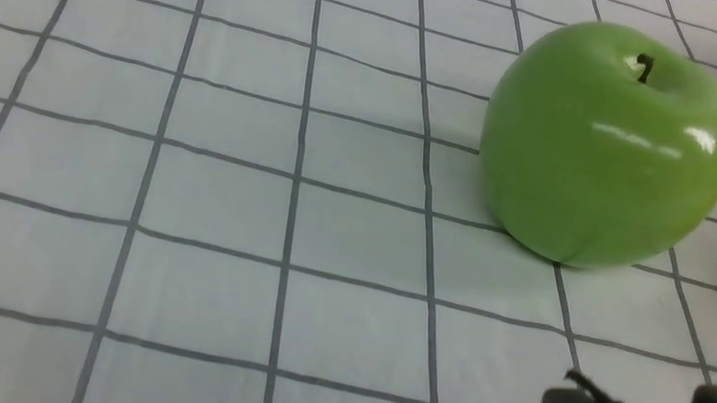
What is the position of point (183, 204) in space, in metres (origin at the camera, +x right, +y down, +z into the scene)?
(-0.054, 0.001, 0.265)

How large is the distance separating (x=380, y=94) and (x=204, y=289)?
0.416 ft

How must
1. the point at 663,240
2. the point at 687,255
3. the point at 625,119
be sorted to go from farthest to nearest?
the point at 687,255, the point at 663,240, the point at 625,119

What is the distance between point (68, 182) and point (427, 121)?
5.55 inches

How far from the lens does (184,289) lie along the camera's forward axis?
0.244 metres

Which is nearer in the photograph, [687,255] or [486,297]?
[486,297]

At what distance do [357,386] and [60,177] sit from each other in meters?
0.109

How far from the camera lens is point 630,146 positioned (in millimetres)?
259

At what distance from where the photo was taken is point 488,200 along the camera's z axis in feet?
0.979

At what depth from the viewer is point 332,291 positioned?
26.1cm

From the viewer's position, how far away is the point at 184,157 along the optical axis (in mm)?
280

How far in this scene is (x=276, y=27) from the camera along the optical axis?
0.349m

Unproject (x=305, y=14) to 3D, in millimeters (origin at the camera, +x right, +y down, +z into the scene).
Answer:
(-22, -77, 362)

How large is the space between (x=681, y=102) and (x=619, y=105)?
2.0 cm

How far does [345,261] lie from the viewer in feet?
0.891

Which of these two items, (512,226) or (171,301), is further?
(512,226)

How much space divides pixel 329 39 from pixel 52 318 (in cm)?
17.7

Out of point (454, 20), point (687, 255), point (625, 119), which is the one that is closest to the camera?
point (625, 119)

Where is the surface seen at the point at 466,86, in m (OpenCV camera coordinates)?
(0.044, -0.047, 0.362)

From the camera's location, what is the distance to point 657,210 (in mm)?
268

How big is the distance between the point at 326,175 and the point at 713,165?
0.120 metres

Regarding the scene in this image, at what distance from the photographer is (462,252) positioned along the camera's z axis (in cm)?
29.2

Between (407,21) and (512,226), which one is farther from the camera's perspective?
(407,21)
